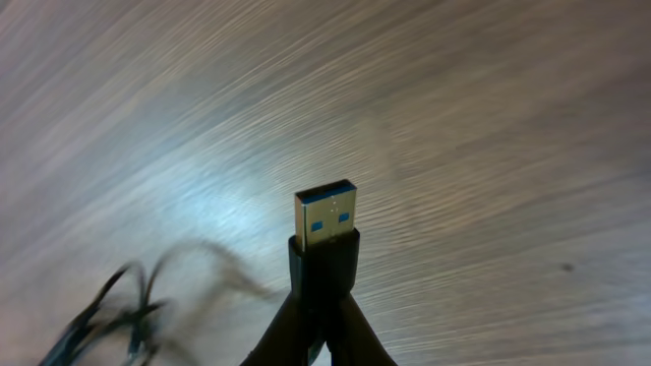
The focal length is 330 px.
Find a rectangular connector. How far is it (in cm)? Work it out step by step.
Location: (323, 203)
Edges: (296, 222), (354, 207)
Span in the image = √((354 − 296)² + (222 − 207)²) = 60 px
Physical span ≈ 1.4 cm
Depth = focal length × physical span ÷ span in the image = 330 × 1.4 ÷ 60 = 7.7 cm
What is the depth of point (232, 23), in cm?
26.7
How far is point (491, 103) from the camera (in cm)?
21.2
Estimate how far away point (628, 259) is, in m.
0.198
